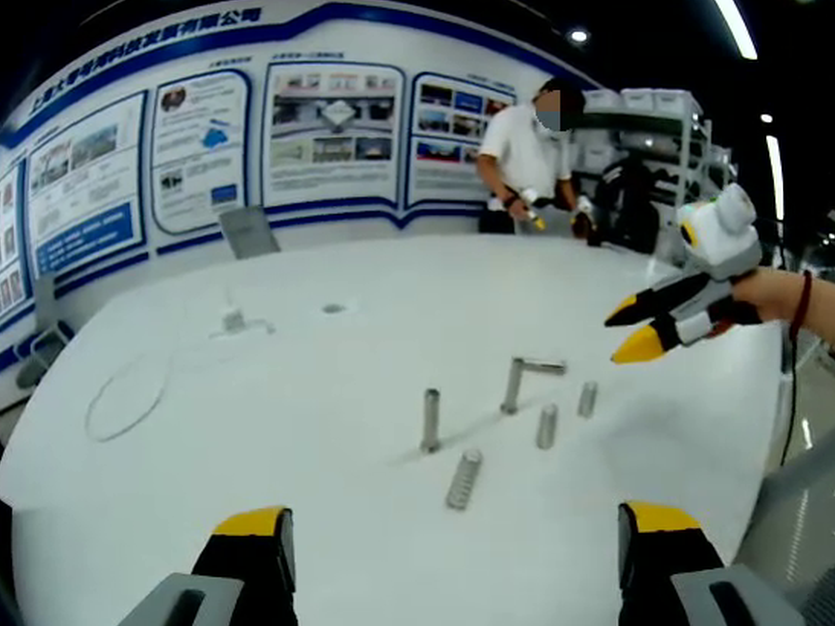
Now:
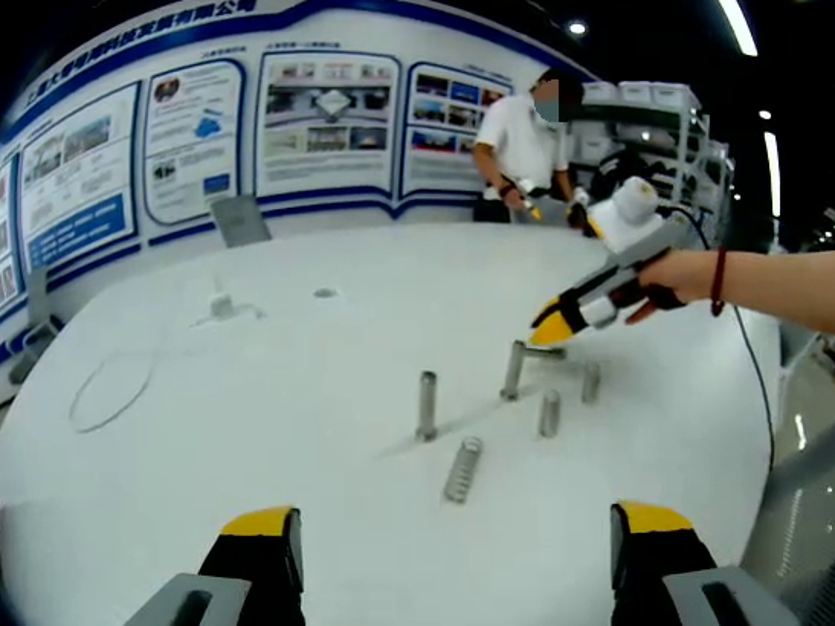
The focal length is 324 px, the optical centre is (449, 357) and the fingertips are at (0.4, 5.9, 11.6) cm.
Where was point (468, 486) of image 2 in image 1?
[469, 494]
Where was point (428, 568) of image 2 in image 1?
[430, 570]
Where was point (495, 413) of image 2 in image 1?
[495, 425]
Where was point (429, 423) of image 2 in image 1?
[433, 437]
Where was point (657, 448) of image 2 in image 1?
[652, 458]
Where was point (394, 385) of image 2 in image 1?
[398, 397]
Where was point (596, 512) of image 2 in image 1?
[595, 521]
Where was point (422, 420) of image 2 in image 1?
[426, 434]
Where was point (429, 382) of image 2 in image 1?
[433, 399]
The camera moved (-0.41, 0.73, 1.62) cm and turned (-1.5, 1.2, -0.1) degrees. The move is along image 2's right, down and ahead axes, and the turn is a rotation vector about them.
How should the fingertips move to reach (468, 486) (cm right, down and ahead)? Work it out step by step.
Same point in image 1: (469, 494)
Lens distortion: small
Corrected for the turn = (469, 494) rotated by (1.5, -1.2, 0.1) degrees = (462, 484)
Parallax in x = 462 - 468 = -6 px, too small to triangulate
Estimated depth: about 21.0 cm
Right of the camera: about 1.3 cm
Down from the camera: about 8.8 cm
From the fingertips = (right, down, depth) - fingertips = (1.3, 8.8, 21.0) - (0.4, 5.9, 11.6) = (0.9, 2.9, 9.4) cm
Between the fingers? no
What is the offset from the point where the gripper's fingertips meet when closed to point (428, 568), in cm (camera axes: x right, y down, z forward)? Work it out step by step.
Same point in image 1: (430, 570)
Lens distortion: too large to triangulate
Estimated depth: about 15.8 cm
Right of the camera: about -1.3 cm
Down from the camera: about 12.2 cm
From the fingertips = (right, down, depth) - fingertips = (-1.3, 12.2, 15.8) - (0.4, 5.9, 11.6) = (-1.7, 6.3, 4.2) cm
Between the fingers? no
